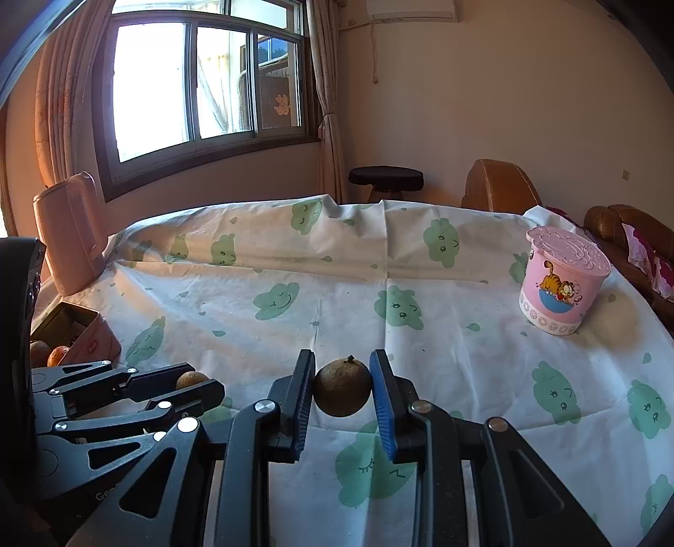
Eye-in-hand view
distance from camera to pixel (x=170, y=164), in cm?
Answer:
100.2 cm
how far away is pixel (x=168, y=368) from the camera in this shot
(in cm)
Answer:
14.0 cm
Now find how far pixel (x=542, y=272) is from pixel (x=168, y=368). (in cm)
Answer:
31.5 cm
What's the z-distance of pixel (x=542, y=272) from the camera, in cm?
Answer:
18.7 cm
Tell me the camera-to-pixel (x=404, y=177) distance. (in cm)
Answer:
172.0 cm
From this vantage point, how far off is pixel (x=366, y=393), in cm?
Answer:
10.8 cm
